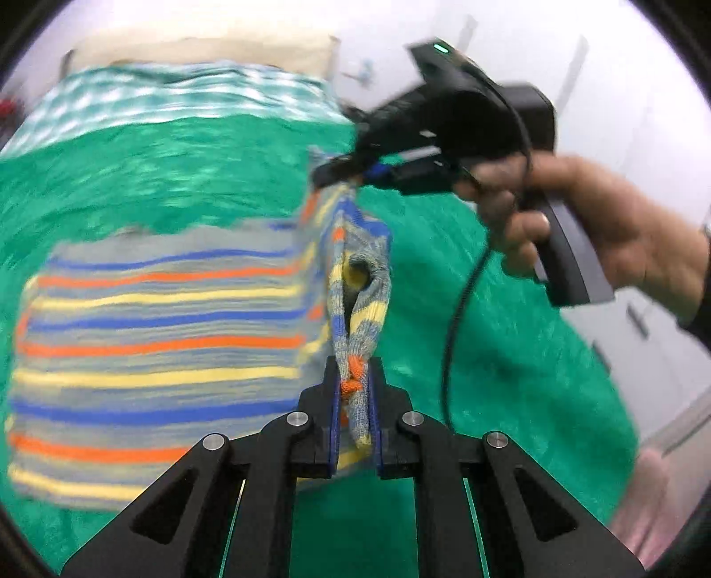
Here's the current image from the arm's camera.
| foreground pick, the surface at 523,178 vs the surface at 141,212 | The surface at 523,178. |
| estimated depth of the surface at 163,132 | 45 cm. |
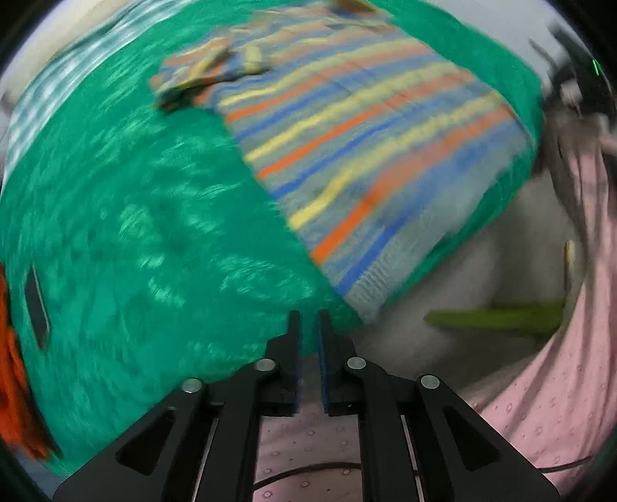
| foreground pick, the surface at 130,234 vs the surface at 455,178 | The surface at 455,178. |
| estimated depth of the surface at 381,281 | 16 cm. |
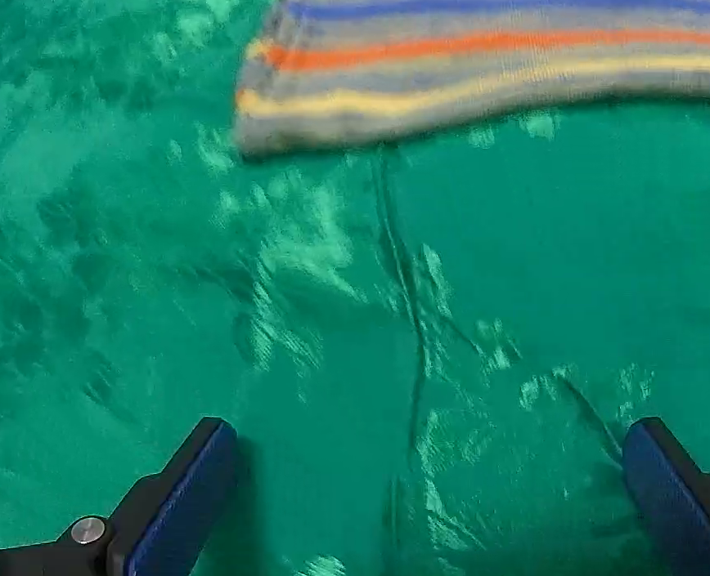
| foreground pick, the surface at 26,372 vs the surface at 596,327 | The surface at 596,327. |
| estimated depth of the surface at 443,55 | 17 cm. |
